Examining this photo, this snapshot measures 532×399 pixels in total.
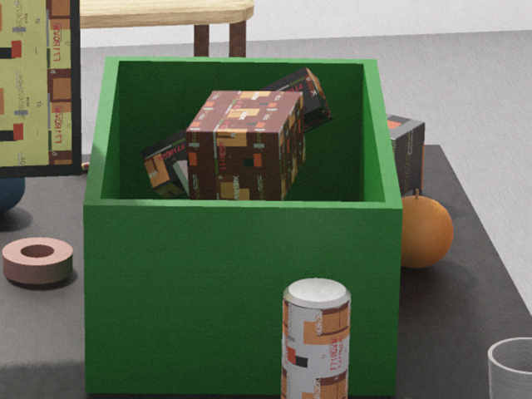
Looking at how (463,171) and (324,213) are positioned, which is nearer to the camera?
(324,213)

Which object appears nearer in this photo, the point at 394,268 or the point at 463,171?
the point at 394,268

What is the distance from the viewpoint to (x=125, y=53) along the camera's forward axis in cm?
505.3

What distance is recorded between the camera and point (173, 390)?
2011 millimetres

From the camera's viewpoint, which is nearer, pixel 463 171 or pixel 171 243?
pixel 171 243

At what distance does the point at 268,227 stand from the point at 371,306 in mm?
111

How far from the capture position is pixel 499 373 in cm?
183.1

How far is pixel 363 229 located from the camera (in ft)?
6.425

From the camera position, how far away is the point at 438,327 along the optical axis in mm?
2144

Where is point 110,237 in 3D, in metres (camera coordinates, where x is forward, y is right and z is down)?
(1.958, -0.127, 0.031)

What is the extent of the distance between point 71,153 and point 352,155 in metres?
0.334

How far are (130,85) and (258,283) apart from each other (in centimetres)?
38.8

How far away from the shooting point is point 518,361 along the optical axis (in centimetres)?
187.9

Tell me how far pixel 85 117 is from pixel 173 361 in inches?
106.85

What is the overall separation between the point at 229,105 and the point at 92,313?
275 millimetres

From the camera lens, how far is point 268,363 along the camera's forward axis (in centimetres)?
200.3

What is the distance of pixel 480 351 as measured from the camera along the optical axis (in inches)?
82.64

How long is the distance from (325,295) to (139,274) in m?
0.178

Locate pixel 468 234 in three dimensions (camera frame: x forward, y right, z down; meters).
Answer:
(2.343, 0.198, 0.035)

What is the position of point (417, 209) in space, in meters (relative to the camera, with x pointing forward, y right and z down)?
(2.236, 0.141, 0.009)

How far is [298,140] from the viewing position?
2174 mm
